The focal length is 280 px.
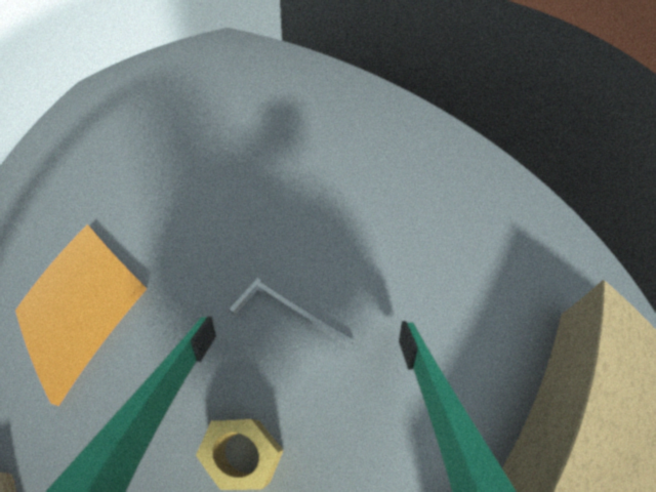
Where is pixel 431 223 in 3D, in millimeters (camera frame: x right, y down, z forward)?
(60, -13, 153)

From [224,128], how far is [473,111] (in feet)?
1.651

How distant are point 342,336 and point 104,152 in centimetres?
30.9

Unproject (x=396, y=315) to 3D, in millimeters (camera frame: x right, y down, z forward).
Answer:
(31, 31, 118)

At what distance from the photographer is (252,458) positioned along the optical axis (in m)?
0.079

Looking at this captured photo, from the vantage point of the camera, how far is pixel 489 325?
113 mm

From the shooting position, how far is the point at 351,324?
11.5cm

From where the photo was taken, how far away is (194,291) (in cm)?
12.3

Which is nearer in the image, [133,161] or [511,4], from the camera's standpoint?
[133,161]

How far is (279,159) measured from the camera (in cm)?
19.1

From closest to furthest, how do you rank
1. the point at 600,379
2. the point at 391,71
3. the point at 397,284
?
the point at 600,379 < the point at 397,284 < the point at 391,71

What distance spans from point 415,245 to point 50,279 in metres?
0.232

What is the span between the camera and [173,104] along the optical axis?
283mm

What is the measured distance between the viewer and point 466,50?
40.9cm

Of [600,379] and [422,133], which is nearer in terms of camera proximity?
[600,379]

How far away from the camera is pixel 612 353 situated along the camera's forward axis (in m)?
0.062

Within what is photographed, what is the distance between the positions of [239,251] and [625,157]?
1.727 ft
